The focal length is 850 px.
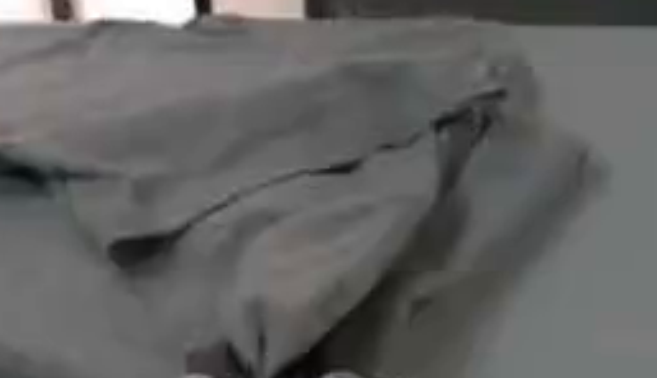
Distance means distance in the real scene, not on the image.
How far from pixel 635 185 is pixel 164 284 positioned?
177 millimetres

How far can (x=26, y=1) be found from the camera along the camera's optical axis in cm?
195.0

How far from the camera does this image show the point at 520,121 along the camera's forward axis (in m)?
0.37

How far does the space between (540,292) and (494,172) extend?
0.07 metres

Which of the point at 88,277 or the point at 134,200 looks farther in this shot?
the point at 134,200

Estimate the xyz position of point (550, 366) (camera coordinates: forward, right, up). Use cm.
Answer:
(23.4, 5.9, -4.7)

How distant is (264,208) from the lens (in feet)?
0.99

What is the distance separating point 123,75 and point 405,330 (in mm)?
267

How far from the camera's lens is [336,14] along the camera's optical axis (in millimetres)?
1450

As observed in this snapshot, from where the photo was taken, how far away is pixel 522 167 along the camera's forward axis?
32.7 cm

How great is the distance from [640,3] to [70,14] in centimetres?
122.6

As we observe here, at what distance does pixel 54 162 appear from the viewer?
338 mm

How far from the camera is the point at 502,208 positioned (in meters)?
0.30

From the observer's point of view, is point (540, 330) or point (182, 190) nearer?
point (540, 330)

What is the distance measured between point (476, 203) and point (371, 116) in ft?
0.25

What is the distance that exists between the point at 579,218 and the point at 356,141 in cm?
9.3

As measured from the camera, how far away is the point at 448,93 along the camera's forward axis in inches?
15.12

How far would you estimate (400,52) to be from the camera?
0.47 meters

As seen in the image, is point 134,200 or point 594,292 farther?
point 134,200

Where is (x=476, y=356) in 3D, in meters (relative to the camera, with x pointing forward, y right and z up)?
(0.237, 0.040, -0.046)

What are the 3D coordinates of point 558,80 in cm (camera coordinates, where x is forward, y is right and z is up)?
(41.9, 10.9, 5.2)
